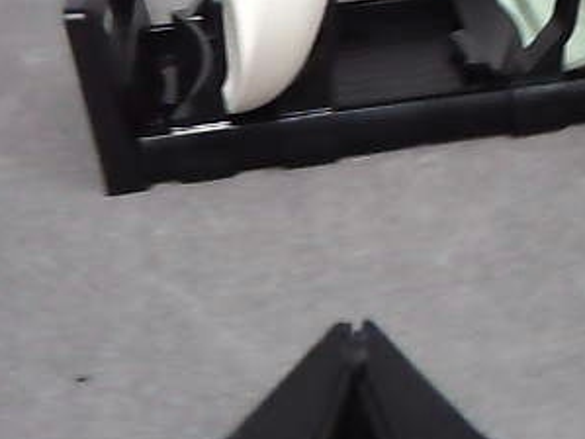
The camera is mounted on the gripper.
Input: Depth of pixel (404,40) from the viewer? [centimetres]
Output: 44.2
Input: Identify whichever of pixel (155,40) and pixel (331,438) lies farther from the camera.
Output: pixel (155,40)
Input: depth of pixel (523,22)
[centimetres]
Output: 39.9
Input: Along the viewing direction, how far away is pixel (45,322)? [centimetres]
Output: 31.0
